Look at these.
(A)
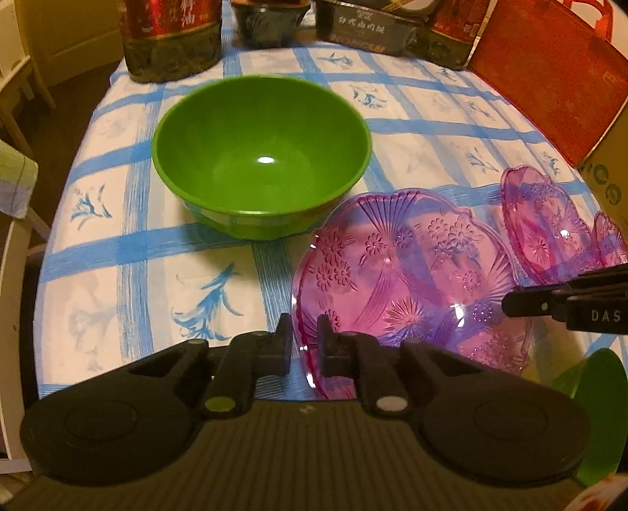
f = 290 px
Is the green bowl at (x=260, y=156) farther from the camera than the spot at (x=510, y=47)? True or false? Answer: false
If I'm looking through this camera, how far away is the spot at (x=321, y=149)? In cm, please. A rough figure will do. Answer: 23 centimeters
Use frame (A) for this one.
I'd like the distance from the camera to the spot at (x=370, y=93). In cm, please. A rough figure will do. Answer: 36 centimeters
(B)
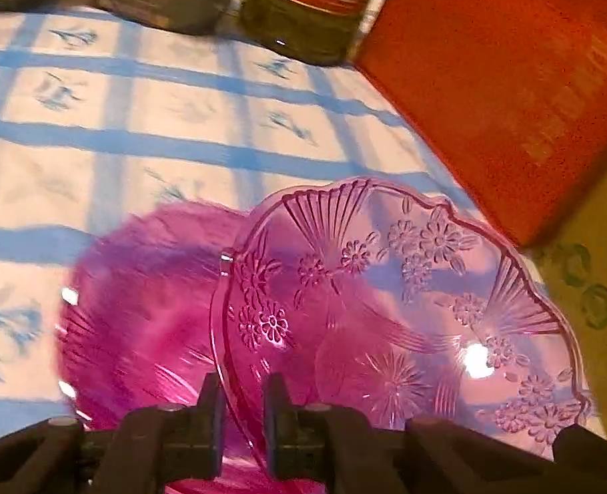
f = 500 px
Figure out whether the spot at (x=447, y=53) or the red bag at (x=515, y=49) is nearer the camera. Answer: the red bag at (x=515, y=49)
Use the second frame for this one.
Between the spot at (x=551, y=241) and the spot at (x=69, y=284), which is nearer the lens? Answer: the spot at (x=69, y=284)
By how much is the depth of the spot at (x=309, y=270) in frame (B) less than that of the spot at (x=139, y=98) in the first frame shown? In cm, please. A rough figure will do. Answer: 9 centimeters
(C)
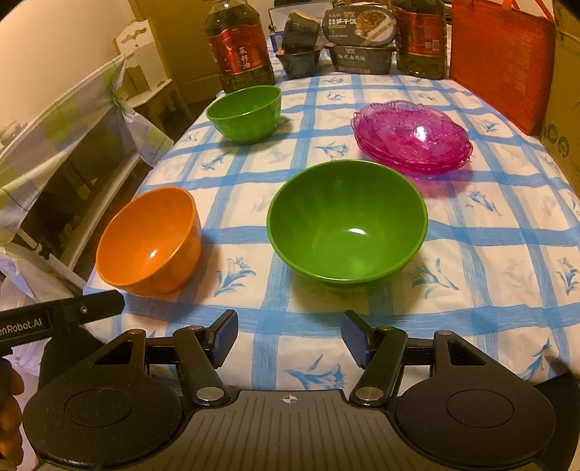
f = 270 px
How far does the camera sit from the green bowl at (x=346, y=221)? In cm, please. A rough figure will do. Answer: 31 centimeters
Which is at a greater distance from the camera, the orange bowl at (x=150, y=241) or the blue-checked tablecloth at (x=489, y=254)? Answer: the orange bowl
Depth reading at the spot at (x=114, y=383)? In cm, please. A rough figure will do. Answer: 5 centimeters
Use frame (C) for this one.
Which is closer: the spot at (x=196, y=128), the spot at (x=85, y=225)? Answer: the spot at (x=196, y=128)
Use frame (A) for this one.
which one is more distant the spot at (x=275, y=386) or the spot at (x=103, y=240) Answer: the spot at (x=103, y=240)
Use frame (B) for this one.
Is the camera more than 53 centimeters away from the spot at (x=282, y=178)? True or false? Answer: false
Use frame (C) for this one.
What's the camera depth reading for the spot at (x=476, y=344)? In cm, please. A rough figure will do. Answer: 21 centimeters
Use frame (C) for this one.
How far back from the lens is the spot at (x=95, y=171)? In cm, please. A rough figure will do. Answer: 111 centimeters
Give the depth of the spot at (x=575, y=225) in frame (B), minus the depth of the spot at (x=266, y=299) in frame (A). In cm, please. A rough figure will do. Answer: 24 centimeters
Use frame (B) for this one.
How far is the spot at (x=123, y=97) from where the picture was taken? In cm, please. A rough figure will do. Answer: 41 centimeters
